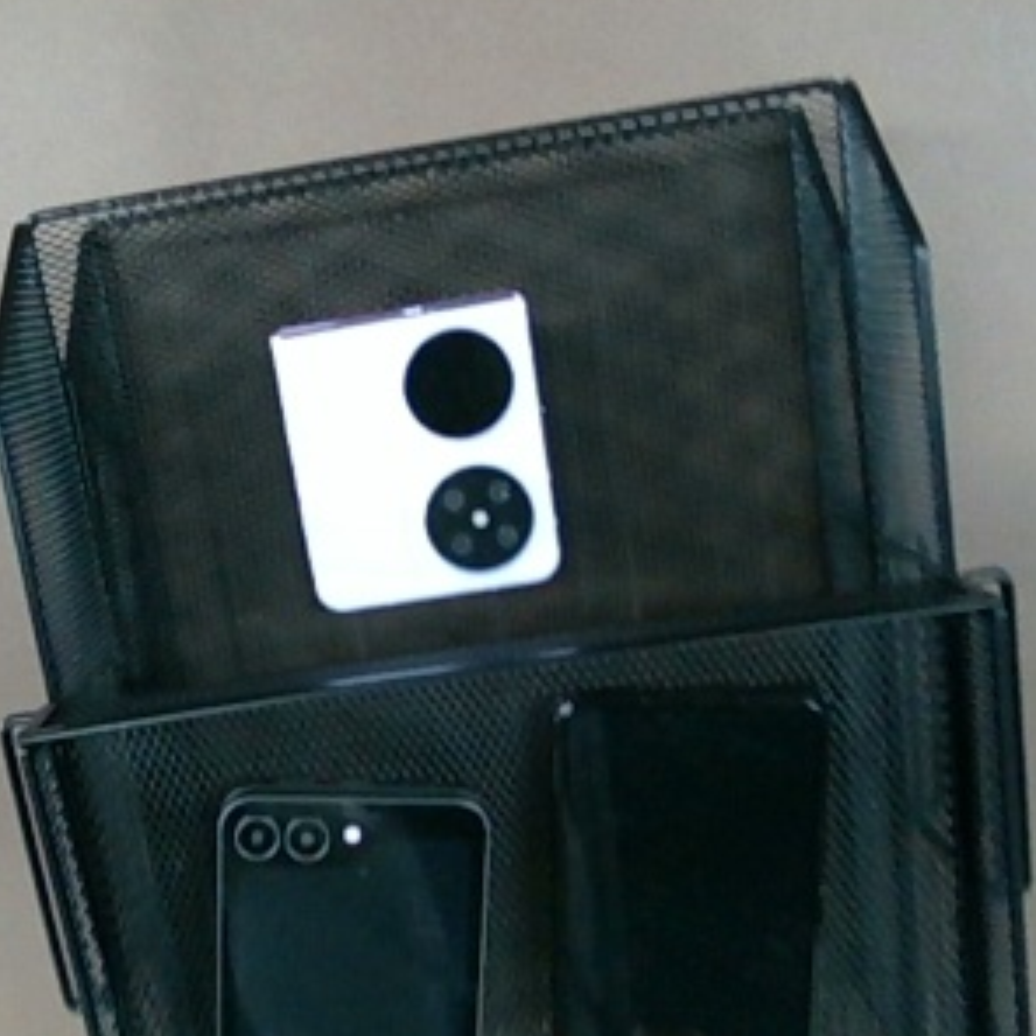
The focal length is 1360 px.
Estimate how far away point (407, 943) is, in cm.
36.4
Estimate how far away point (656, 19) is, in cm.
44.3
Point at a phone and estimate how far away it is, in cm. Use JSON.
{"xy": [691, 792], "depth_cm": 35.2}
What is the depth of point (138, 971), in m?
0.40
